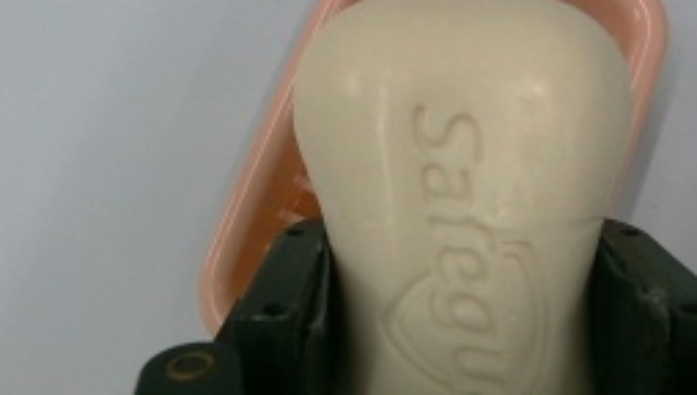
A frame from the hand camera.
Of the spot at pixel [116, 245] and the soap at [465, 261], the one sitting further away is the spot at pixel [116, 245].
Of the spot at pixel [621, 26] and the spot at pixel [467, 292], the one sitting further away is the spot at pixel [621, 26].
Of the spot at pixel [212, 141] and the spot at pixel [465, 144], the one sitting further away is the spot at pixel [212, 141].
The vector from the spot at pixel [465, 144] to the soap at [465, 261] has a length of 0.015 m.
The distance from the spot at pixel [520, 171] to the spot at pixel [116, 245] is 0.159 m.
